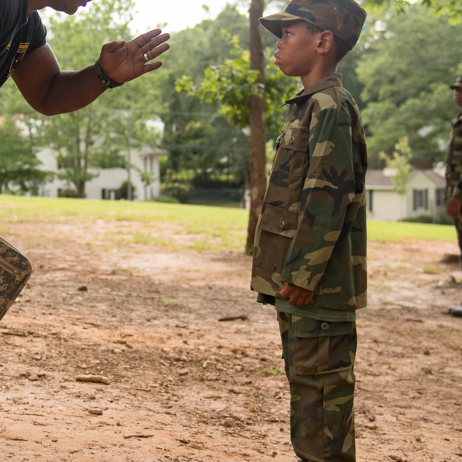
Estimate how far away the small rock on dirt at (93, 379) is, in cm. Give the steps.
Edges: (75, 377), (111, 380)
True size ≈ 21.8 cm
Size in the image = √((111 − 75)² + (380 − 377)²) = 36 px
Focal length ≈ 790 px
Depth = focal length × true size / size in the image = 790 × 21.8 / 36 = 478.4 cm
